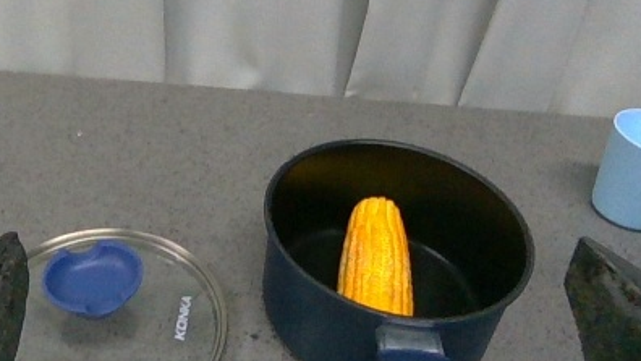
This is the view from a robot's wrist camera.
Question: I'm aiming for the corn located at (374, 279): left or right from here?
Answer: Aligning the TCP with the corn located at (374, 279) requires a shift to the right.

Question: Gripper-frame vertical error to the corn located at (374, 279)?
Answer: The up/down offset of the corn located at (374, 279) from the tool axis, in the gripper frame, is 20.7 centimeters down.

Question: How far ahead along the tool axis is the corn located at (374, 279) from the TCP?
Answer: The approach depth from the fingertips to the corn located at (374, 279) is about 22.3 centimeters.

